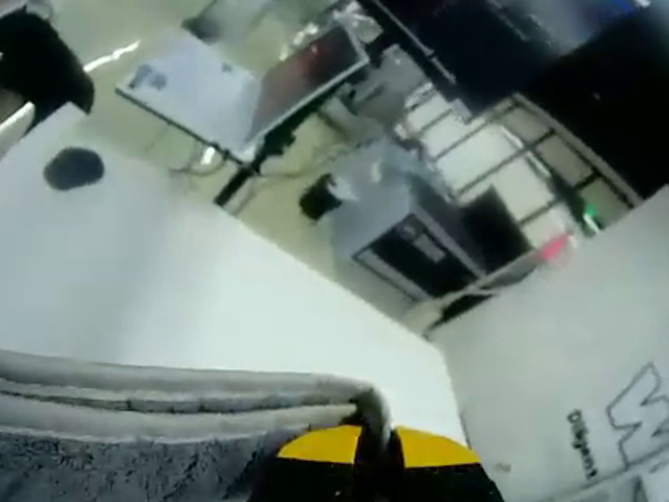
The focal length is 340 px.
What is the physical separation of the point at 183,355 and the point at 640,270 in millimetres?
2751

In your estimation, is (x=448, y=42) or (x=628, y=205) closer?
(x=448, y=42)

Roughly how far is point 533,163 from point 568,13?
12.639ft

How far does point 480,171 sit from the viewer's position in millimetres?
3932

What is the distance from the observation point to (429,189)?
2.435m

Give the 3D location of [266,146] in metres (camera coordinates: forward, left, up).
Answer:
(0.666, 0.142, 0.215)

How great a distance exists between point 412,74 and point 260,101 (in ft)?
14.614

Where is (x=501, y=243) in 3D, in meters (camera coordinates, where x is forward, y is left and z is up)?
(3.090, -1.653, 0.088)

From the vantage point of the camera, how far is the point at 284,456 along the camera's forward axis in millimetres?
78

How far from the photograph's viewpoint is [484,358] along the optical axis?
241.2 centimetres

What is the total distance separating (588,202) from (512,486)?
282.1 centimetres

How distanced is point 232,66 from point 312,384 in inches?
29.81

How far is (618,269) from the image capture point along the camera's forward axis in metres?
1.868

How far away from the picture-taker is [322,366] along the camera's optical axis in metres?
0.581

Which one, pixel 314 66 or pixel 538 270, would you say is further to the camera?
pixel 538 270

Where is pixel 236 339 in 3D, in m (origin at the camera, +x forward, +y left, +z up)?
(0.477, 0.148, -0.129)

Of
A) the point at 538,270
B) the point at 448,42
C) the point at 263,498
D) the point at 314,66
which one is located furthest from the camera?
the point at 538,270

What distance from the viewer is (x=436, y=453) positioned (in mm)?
79

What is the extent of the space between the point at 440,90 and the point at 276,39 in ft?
12.430

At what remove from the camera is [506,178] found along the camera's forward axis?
363.6 cm

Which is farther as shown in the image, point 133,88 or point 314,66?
point 314,66

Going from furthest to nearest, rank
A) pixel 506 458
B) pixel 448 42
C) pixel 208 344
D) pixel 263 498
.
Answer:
1. pixel 506 458
2. pixel 208 344
3. pixel 448 42
4. pixel 263 498

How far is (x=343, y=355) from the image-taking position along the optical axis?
64.5cm
